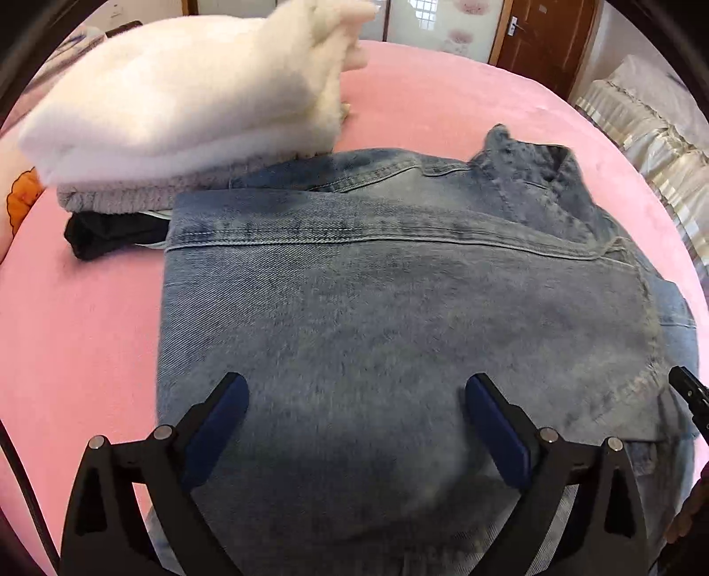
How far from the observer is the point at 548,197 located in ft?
0.613

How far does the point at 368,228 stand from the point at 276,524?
0.140 meters

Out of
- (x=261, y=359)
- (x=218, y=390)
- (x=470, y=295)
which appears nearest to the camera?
(x=218, y=390)

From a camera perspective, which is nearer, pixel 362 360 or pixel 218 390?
pixel 218 390

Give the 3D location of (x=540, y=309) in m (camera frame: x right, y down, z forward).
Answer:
(0.104, 0.005, 0.126)

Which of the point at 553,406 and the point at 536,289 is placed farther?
the point at 536,289

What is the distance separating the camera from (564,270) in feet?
0.470

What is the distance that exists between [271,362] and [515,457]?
3.73 inches

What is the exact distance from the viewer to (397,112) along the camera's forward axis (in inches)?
10.50

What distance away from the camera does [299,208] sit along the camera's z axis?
0.448ft

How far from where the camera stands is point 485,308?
0.122 m

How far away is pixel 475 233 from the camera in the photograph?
0.142 metres

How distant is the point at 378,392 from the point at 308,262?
0.220 feet

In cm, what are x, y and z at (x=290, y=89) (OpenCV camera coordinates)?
(-2.7, -8.9, 8.8)

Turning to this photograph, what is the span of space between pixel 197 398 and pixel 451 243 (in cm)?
14.4

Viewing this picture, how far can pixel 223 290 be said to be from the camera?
11.8cm

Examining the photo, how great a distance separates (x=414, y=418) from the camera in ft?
0.314

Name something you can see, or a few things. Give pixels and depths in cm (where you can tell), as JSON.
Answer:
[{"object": "blue denim jacket", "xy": [399, 310], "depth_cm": 11.9}, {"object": "black garment", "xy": [102, 233]}, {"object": "pink bed sheet", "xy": [79, 332]}, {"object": "grey knit", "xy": [124, 195]}]
